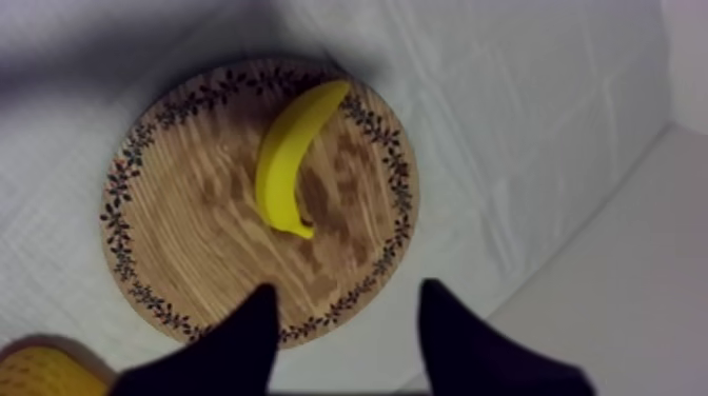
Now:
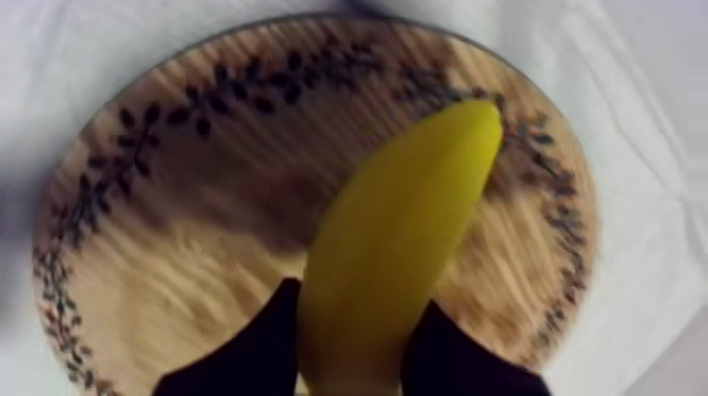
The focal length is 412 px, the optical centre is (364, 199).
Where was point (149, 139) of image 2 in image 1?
[234, 88]
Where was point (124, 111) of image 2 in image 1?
[229, 71]
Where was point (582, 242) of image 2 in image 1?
[408, 206]
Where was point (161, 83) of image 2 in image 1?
[251, 66]
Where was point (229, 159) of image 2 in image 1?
[262, 109]
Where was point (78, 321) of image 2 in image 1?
[136, 174]
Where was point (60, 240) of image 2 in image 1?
[158, 121]
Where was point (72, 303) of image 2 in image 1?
[140, 161]
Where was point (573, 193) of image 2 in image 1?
[407, 175]
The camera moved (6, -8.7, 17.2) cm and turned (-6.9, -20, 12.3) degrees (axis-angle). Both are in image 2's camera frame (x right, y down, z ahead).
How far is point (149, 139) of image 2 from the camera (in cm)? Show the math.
Same point in image 1: (234, 88)
Lens distortion: too large to triangulate
Depth by eye ≈ 12.7 cm
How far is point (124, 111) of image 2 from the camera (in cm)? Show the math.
Same point in image 1: (229, 71)
Lens distortion: too large to triangulate
Depth by eye ≈ 12.0 cm
